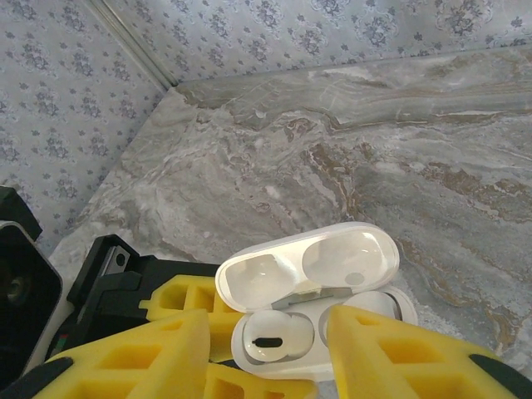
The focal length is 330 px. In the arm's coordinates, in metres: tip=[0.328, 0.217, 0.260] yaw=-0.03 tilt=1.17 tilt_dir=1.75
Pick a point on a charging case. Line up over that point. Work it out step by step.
Charging case: pixel (309, 264)
Going straight down, the gripper lands at: (285, 332)
Gap right in the image ~ 0.012 m
Gap up in the image ~ 0.017 m
Image right, in the arm's axes = (cos(yaw), sin(yaw)) = (cos(-0.03), sin(-0.03)) = (1.000, -0.030)
Image up, in the arm's axes = (-sin(yaw), cos(yaw)) = (0.030, 1.000)
Move = gap right * image right + gap up * image up = 0.012 * (1.000, -0.030) + 0.017 * (0.030, 1.000) = (0.013, 0.017) m
Goal = tip + move = (0.328, 0.217) + (0.013, 0.017) = (0.341, 0.234) m
Distance to move = sqrt(0.013**2 + 0.017**2) = 0.021 m
Lined up already (within 0.02 m)? 0.021 >= 0.02, so no
